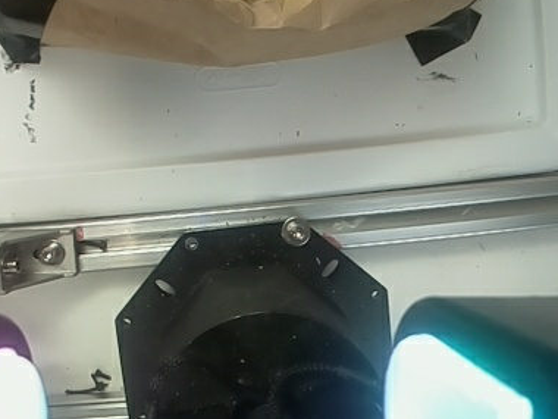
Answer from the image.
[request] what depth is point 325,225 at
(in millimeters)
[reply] I'd say 295mm.
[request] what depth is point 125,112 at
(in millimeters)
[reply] I'd say 276mm.
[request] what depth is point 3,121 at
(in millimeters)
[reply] I'd say 267mm.
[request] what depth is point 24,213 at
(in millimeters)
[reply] I'd say 274mm.
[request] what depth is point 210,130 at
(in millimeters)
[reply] I'd say 282mm.
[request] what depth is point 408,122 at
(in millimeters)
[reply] I'd say 296mm.
